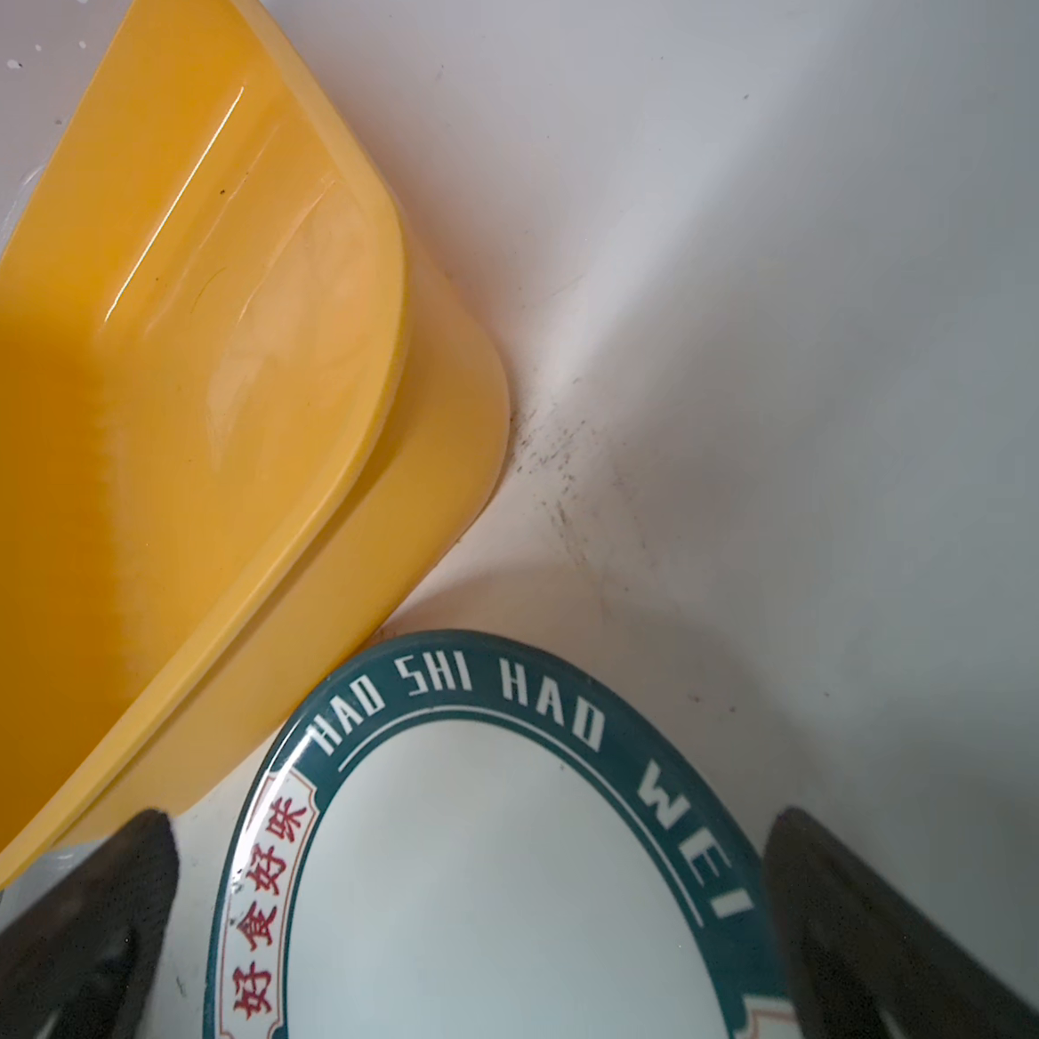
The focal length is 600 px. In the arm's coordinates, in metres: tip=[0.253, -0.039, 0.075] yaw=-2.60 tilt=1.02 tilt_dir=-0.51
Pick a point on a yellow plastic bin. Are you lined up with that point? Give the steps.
Yellow plastic bin: at (239, 403)
Where the gripper would land if lowered vertically: (616, 808)
Offset right in the image ≈ -0.175 m
Offset up in the image ≈ 0.155 m
Image right, in the arm's axes = (cos(yaw), sin(yaw)) = (cos(-2.60), sin(-2.60)) = (-0.857, -0.516)
Image up, in the arm's axes = (-sin(yaw), cos(yaw)) = (0.516, -0.857)
Move = offset right × image right + offset up × image up = -0.175 × (-0.857, -0.516) + 0.155 × (0.516, -0.857) = (0.230, -0.043) m
New position = tip + move = (0.253, -0.039) + (0.230, -0.043) = (0.483, -0.082) m
Distance to move = √(0.230² + (-0.043)²) = 0.234 m
Lined up (within 0.02 m)? 0.234 ≥ 0.02, so no
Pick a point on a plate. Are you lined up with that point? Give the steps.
Plate: at (495, 870)
Where the gripper would land if lowered vertically: (616, 808)
Offset right in the image ≈ -0.040 m
Offset up in the image ≈ -0.017 m
Image right, in the arm's axes = (cos(yaw), sin(yaw)) = (cos(-2.60), sin(-2.60)) = (-0.857, -0.516)
Image up, in the arm's axes = (-sin(yaw), cos(yaw)) = (0.516, -0.857)
Move = offset right × image right + offset up × image up = -0.040 × (-0.857, -0.516) + (-0.017) × (0.516, -0.857) = (0.026, 0.035) m
New position = tip + move = (0.253, -0.039) + (0.026, 0.035) = (0.279, -0.004) m
Distance to move = √(0.026² + 0.035²) = 0.044 m
Lined up (within 0.02 m)? 0.044 ≥ 0.02, so no
